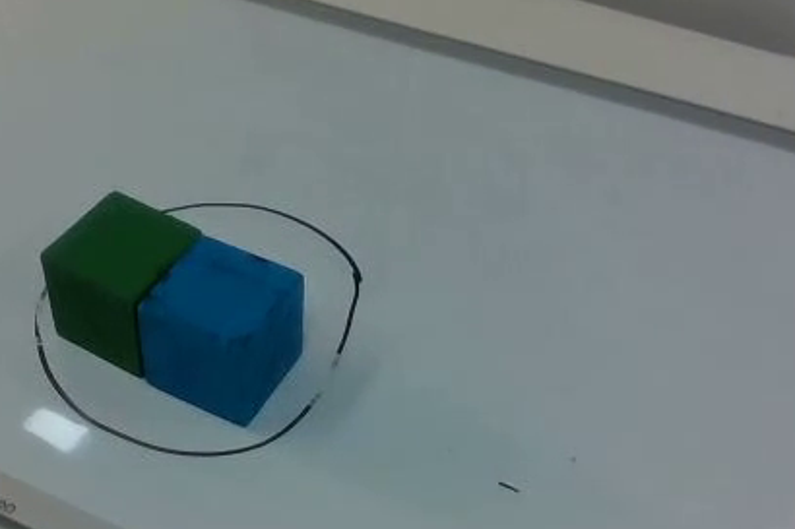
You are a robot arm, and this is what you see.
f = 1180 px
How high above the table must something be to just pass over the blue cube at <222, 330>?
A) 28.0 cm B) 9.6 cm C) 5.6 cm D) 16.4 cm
C) 5.6 cm
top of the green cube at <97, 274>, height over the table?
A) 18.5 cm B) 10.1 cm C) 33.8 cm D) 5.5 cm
D) 5.5 cm
